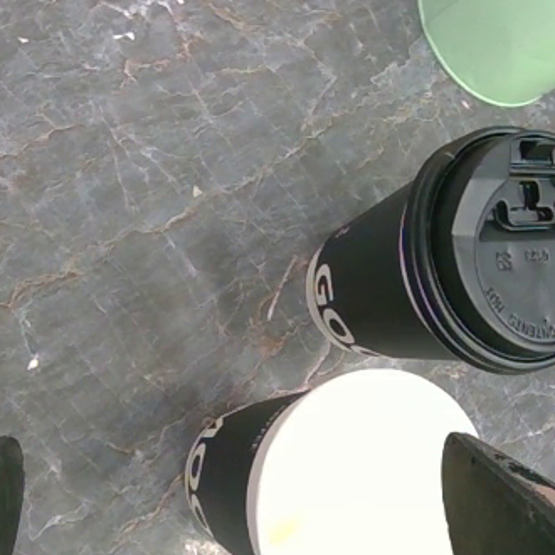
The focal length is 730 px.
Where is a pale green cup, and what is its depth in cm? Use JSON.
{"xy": [532, 19], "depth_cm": 33.8}
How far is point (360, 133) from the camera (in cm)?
36.8
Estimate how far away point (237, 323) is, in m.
0.34
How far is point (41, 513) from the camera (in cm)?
29.6
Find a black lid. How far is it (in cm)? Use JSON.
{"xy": [527, 251], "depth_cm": 25.1}
